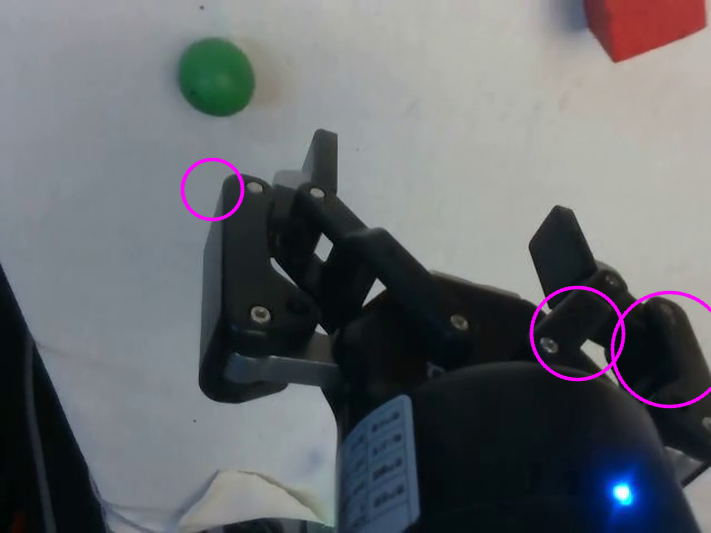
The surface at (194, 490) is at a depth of 0.744 metres.
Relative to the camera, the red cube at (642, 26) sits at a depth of 0.355 metres.
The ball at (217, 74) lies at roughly 0.380 metres from the camera.
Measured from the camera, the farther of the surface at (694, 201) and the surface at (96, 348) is the surface at (96, 348).
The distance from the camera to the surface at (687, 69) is 0.426 metres.
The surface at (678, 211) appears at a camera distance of 0.503 metres.
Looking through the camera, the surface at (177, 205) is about 0.486 metres away.
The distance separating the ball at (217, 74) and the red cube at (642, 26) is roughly 0.229 metres.
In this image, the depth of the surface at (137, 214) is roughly 0.490 metres.
